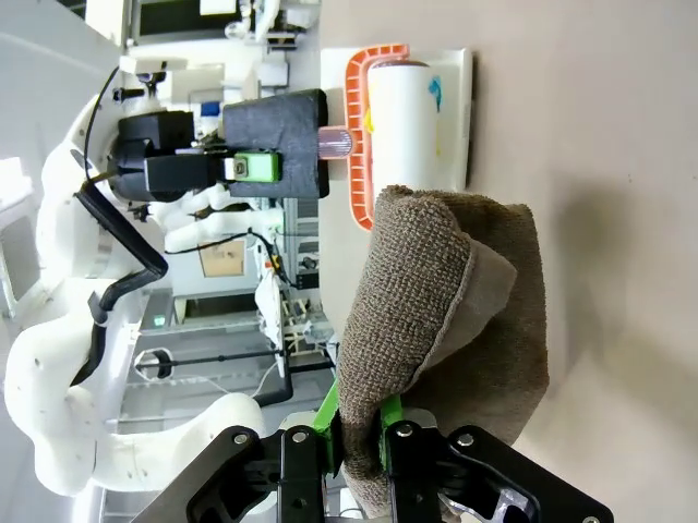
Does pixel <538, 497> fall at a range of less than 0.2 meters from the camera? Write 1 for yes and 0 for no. 1
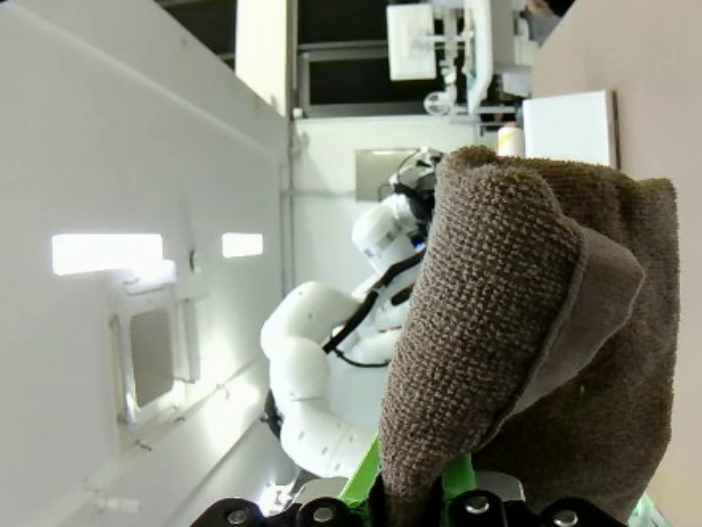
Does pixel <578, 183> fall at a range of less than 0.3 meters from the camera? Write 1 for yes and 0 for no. 1
